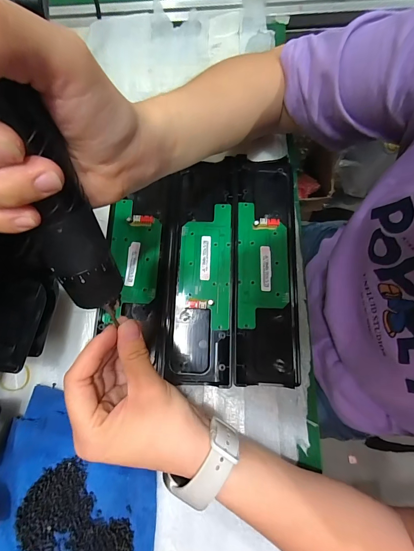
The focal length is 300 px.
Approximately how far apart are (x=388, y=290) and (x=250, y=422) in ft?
0.587

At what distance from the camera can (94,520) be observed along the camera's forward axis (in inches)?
10.95

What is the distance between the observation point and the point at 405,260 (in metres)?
0.245

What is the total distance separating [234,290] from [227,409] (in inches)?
4.68

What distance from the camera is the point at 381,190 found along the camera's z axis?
0.876ft

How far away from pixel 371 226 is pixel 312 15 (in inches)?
13.52

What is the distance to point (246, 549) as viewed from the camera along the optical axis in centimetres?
27.8

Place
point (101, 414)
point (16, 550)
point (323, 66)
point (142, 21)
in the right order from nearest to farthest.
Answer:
point (101, 414), point (323, 66), point (16, 550), point (142, 21)

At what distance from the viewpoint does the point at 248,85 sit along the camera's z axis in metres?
0.249

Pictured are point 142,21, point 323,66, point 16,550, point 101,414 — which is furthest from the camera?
point 142,21

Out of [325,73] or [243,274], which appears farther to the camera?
[243,274]

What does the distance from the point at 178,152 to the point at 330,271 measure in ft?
0.787

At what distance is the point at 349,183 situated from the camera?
1.018 m

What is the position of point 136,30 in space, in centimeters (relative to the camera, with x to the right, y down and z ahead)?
(-9.5, -33.2, 39.8)

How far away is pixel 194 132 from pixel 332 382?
0.376 meters

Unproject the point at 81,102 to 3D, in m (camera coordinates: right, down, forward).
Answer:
(-0.051, -0.070, 0.119)

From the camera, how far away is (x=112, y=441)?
193 millimetres

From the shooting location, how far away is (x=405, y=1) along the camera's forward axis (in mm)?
403

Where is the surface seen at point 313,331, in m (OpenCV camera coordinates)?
(0.152, 0.080, 0.428)

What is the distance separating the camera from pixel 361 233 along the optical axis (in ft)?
0.948

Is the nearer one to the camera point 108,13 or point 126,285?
point 126,285

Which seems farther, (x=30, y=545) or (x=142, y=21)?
(x=142, y=21)

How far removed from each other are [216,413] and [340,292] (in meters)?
0.185
